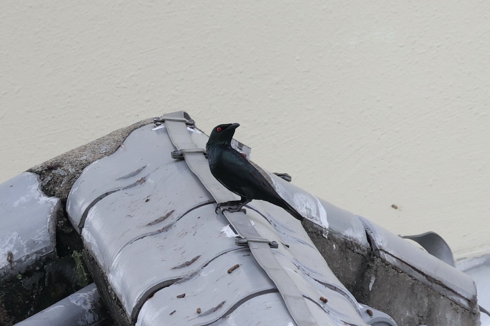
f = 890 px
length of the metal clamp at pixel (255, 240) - 0.06 metres
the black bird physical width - 0.08 metres
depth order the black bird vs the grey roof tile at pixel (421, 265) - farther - The grey roof tile
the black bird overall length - 0.19 metres
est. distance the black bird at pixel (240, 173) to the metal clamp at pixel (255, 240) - 0.16 metres
